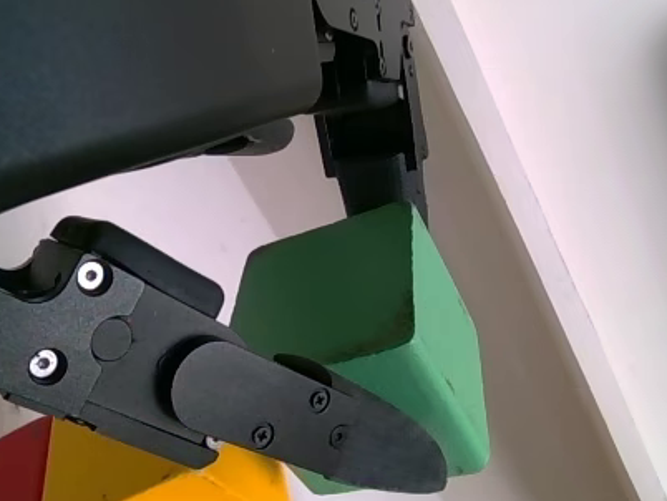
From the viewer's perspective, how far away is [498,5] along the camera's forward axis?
28.93 inches

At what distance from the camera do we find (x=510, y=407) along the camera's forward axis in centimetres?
76.9

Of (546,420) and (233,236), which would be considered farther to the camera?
(546,420)

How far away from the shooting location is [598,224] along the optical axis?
845 millimetres

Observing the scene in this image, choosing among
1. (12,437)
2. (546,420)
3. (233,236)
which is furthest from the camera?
(546,420)

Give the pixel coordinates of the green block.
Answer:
(375,324)

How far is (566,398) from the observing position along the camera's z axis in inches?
30.26

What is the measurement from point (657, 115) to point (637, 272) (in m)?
0.202

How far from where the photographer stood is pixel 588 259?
0.860 meters

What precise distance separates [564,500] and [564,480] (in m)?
0.033

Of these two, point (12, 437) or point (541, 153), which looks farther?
point (541, 153)

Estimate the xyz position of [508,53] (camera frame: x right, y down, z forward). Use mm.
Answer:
(196, -222, 756)

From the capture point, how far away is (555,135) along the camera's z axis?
797mm

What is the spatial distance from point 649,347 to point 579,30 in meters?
0.435

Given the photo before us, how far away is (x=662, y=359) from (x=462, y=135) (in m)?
0.507

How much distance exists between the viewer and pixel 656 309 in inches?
35.30

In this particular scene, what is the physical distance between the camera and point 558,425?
78.4 cm

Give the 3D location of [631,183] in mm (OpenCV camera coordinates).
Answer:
(360, -82, 830)
